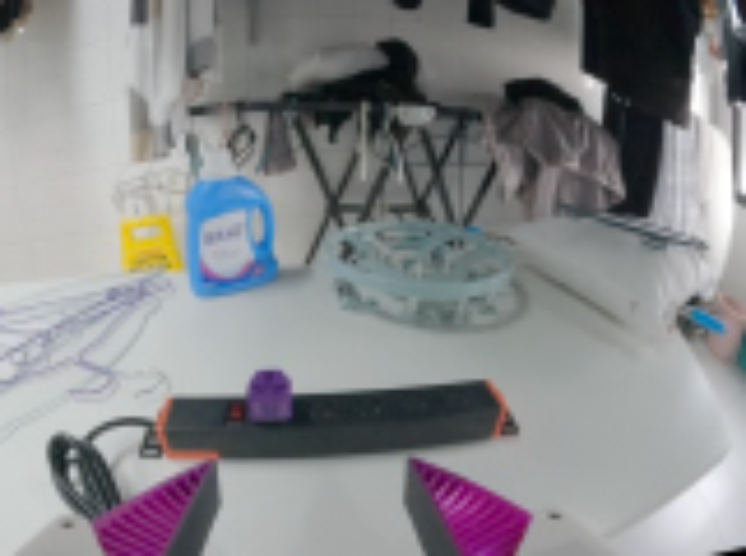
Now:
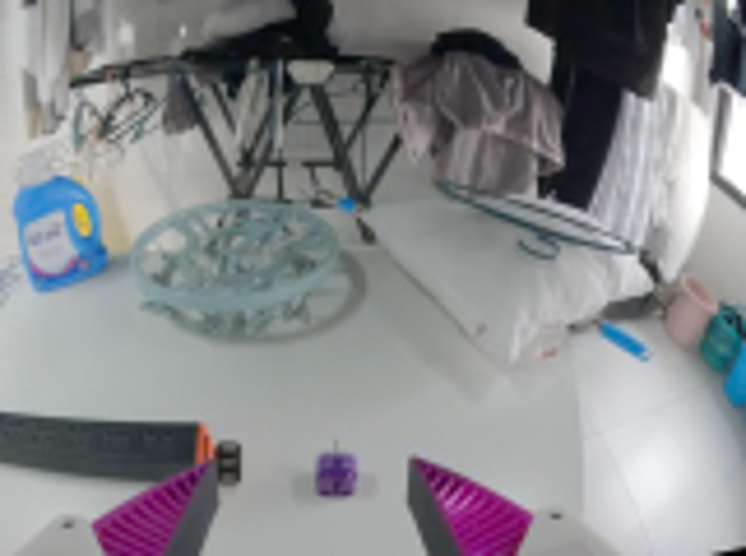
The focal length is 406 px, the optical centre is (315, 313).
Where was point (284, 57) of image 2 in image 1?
[390, 100]
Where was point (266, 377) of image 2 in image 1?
[491, 355]
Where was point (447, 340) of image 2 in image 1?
[601, 325]
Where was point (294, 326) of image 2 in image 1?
[489, 318]
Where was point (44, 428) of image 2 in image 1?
[316, 400]
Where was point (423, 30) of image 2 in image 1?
[489, 81]
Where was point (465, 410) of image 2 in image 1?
[636, 368]
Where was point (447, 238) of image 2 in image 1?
[590, 242]
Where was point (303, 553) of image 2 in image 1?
[589, 473]
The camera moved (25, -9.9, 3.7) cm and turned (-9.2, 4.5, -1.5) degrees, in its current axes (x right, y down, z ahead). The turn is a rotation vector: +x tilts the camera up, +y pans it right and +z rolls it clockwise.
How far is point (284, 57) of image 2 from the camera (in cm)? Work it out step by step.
Same point in image 1: (390, 100)
Lens distortion: too large to triangulate
Depth by eye ≈ 96.0 cm
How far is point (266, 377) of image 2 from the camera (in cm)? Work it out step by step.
Same point in image 1: (491, 355)
Lens distortion: too large to triangulate
Depth by eye ≈ 48.1 cm
